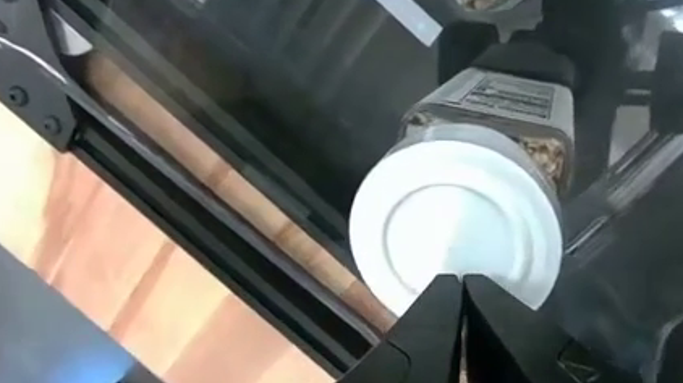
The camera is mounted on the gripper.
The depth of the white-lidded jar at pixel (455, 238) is 10.9 cm.
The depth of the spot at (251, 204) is 25.8 cm.
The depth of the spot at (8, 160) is 31.3 cm.
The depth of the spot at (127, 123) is 26.6 cm.
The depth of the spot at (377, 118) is 21.9 cm.
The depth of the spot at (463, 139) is 10.6 cm.
